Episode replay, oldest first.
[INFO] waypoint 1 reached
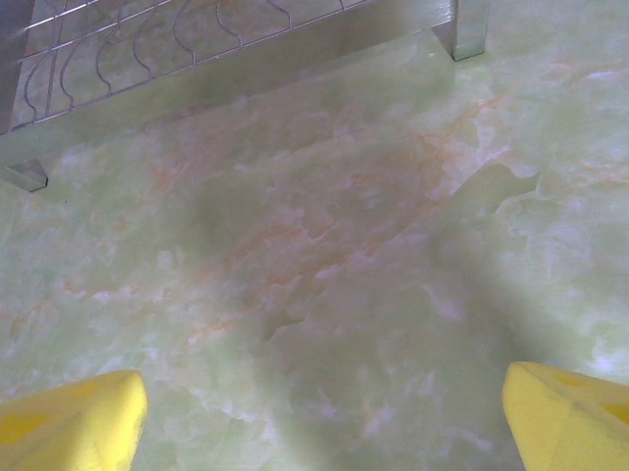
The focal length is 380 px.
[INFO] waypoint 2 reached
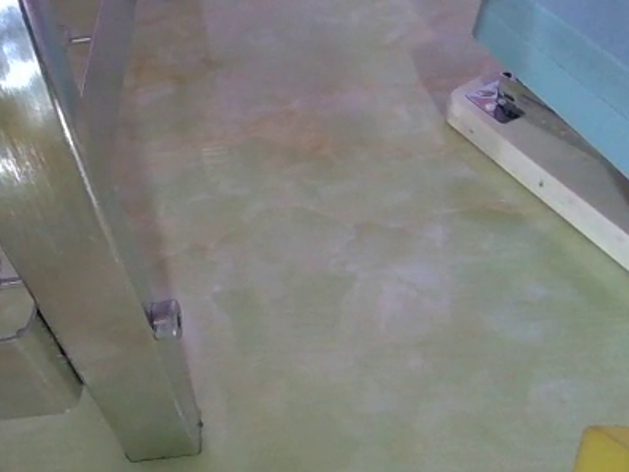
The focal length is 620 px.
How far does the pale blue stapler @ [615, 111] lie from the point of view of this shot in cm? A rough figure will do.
18 cm.
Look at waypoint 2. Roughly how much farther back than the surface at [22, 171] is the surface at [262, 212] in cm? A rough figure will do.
Depth difference is 13 cm.
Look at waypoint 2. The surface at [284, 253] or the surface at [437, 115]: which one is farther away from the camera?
Looks like the surface at [437, 115].
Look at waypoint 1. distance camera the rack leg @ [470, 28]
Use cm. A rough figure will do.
Somewhere near 24 cm.
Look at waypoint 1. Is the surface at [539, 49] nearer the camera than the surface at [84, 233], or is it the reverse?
It looks like the surface at [539, 49] is nearer.
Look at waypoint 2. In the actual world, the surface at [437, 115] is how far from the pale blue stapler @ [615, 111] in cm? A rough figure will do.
roughly 8 cm
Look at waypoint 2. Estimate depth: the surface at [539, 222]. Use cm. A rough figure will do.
Approximately 22 cm.
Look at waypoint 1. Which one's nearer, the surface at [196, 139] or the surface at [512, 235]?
The surface at [512, 235] is closest.
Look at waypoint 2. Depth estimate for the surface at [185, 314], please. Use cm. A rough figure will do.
I'd estimate 20 cm.
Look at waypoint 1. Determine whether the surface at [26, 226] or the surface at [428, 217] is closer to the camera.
Going with the surface at [428, 217].
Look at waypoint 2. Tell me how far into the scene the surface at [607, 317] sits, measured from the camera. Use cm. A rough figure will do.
19 cm from the camera.
